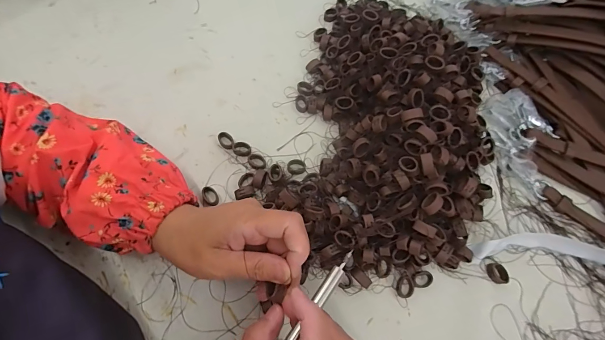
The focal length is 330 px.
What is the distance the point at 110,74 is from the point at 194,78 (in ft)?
0.34

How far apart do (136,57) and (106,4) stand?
10.1 centimetres

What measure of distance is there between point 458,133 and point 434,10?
0.759ft

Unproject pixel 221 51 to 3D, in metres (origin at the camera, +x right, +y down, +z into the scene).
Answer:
(-0.108, -0.157, 0.428)

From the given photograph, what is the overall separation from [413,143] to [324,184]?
10.0 cm

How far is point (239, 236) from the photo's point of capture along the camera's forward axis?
245mm

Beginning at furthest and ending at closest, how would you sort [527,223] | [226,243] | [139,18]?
[139,18] → [527,223] → [226,243]

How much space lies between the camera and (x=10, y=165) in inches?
10.61

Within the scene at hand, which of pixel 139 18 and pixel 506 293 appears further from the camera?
pixel 139 18

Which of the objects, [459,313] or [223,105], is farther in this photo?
[223,105]

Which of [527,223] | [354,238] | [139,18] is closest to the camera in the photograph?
[354,238]

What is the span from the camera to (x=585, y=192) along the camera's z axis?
1.222 feet

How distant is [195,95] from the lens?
0.40 metres

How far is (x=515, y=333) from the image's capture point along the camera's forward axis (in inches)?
12.56

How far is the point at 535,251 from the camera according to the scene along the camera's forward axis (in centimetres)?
35.0

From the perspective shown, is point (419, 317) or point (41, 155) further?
point (419, 317)

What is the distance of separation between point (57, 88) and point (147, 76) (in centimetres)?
10.3

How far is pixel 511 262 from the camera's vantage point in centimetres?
34.3

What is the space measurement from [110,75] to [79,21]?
0.10 meters

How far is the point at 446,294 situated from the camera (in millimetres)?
330

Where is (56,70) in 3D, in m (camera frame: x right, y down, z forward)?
(-0.303, -0.123, 0.394)

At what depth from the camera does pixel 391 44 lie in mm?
376

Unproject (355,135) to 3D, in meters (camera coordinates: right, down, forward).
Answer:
(0.057, -0.037, 0.354)
